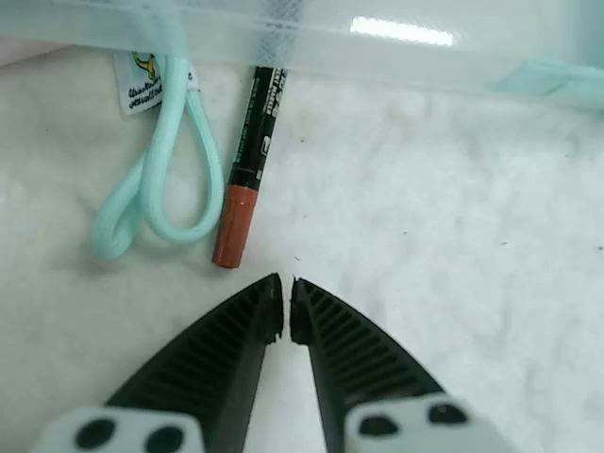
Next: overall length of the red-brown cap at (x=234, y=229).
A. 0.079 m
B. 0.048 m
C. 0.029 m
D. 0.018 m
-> C. 0.029 m
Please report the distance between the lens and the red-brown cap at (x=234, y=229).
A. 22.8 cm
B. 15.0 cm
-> B. 15.0 cm
